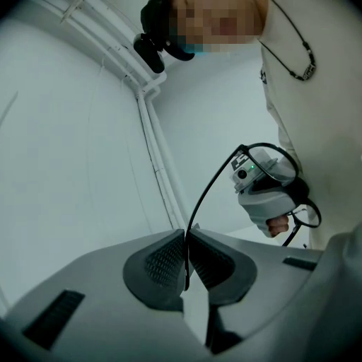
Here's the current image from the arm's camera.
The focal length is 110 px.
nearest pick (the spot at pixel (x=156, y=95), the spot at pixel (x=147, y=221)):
The spot at pixel (x=147, y=221).
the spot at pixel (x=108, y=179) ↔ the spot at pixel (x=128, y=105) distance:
92.9 centimeters.
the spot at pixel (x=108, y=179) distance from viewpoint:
51.8 centimeters.
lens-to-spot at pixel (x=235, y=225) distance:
86.3 centimeters.
